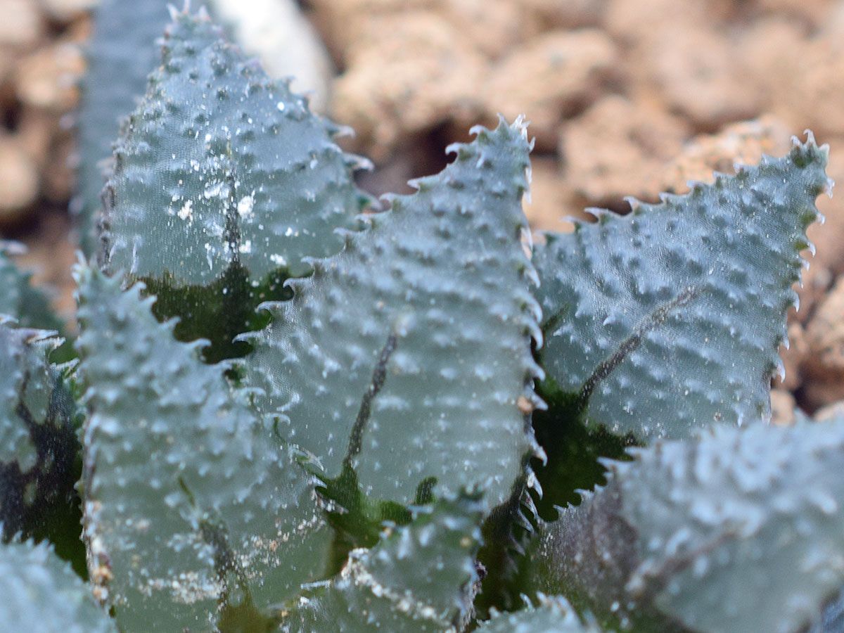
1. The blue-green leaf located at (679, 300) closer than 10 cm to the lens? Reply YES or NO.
YES
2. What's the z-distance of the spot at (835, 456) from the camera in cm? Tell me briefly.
In camera coordinates, the spot at (835, 456) has a depth of 5.2 cm.
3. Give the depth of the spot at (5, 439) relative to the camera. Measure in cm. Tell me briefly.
Seen from the camera, the spot at (5, 439) lies at a depth of 6.0 cm.
